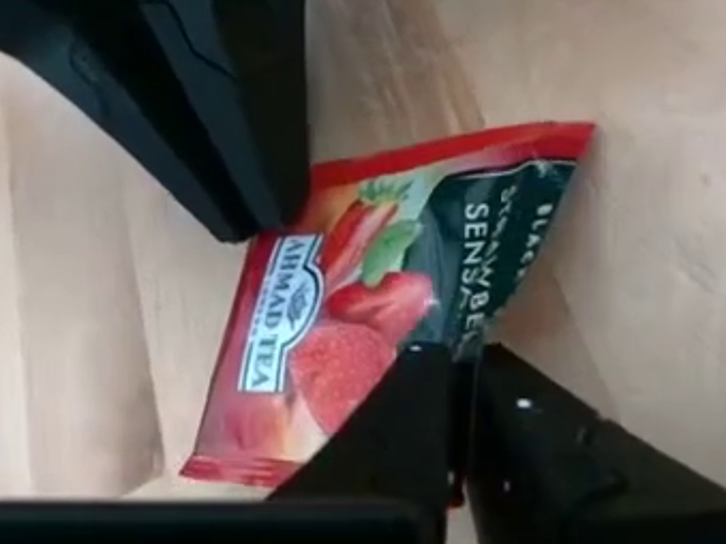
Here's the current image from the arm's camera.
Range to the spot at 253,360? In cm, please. Around 14.0cm.
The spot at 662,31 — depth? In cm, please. Around 10.9cm.
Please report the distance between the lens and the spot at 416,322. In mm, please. Around 118mm.
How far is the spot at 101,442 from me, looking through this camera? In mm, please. Around 168mm.
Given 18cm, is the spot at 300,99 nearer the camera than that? Yes.
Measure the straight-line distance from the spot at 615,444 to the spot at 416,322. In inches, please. Around 2.0in.
